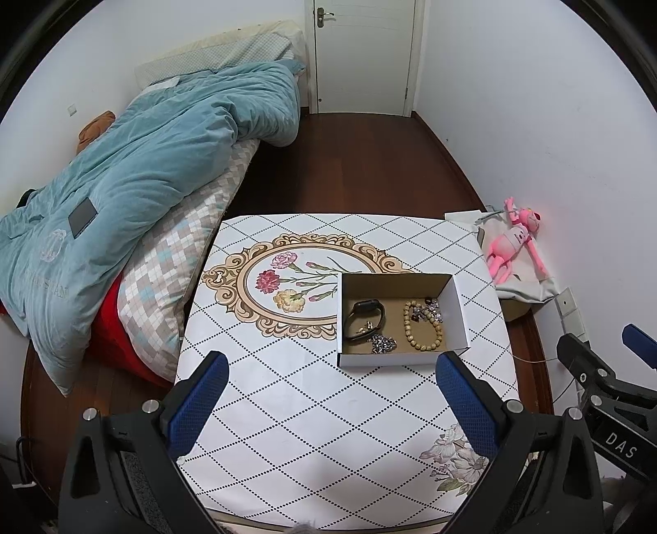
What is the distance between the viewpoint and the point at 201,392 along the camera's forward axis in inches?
3.16

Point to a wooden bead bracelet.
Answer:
(423, 327)

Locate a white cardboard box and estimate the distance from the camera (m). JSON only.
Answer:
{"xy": [400, 360], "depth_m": 0.312}

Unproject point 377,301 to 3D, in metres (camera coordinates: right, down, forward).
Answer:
(0.070, 0.033, 0.368)

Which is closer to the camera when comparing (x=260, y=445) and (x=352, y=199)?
(x=260, y=445)

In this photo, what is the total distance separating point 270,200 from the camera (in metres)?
1.206

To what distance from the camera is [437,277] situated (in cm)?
35.5

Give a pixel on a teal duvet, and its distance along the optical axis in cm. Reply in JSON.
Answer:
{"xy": [136, 177], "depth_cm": 36.8}

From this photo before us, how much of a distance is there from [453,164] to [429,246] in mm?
1235

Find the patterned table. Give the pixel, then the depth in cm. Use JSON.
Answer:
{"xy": [296, 411], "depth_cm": 31.2}

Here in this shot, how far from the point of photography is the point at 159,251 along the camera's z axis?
42.3cm

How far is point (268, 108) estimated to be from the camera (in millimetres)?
716

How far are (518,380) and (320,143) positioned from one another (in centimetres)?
173.0

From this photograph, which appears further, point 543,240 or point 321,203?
point 321,203

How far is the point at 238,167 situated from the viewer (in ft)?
2.195

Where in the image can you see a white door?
(364,54)

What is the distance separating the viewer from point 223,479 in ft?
0.810

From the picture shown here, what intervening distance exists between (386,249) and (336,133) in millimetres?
1560

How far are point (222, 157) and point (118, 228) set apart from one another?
0.326m

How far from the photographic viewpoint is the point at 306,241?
475 millimetres

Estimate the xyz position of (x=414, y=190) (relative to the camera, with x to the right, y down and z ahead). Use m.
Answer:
(0.455, -0.484, 1.260)

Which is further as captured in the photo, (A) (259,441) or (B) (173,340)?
(B) (173,340)

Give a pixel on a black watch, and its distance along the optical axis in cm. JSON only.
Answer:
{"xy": [364, 318], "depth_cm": 38.6}
